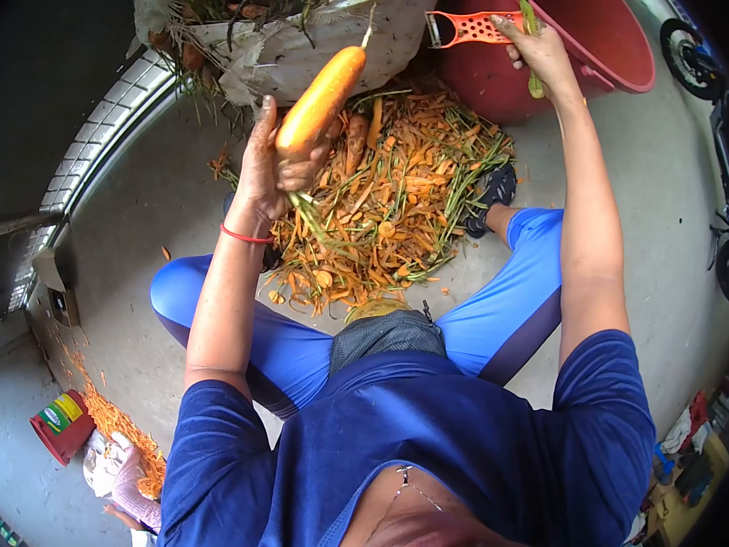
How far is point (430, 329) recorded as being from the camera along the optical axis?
42.7cm

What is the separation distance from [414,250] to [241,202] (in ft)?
1.78

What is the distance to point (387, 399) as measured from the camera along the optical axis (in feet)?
0.82

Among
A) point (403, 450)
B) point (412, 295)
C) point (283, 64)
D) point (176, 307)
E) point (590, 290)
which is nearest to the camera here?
point (403, 450)

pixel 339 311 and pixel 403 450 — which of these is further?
pixel 339 311

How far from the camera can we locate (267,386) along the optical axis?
389 millimetres

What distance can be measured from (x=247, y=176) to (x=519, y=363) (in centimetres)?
46.6

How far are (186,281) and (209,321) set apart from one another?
90 mm

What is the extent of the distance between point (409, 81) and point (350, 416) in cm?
75.4

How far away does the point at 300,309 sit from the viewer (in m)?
0.87

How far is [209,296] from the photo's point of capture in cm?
28.0

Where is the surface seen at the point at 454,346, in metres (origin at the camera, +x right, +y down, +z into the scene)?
(0.151, 0.120, 0.438)

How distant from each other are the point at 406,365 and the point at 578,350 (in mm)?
222

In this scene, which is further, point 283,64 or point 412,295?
point 412,295

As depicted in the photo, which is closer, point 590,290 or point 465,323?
point 590,290

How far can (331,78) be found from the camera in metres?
0.23

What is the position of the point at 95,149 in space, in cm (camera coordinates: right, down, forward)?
(-110.6, -52.7, 66.2)

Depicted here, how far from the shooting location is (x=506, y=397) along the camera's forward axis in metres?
0.23

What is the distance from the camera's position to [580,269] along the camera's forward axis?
0.25m

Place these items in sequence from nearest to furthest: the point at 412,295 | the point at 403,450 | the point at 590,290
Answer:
the point at 403,450
the point at 590,290
the point at 412,295

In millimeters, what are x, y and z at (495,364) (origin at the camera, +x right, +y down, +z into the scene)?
(209, 143, 394)

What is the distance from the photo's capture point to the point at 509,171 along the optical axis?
28.33 inches

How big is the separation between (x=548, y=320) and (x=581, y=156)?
0.24m
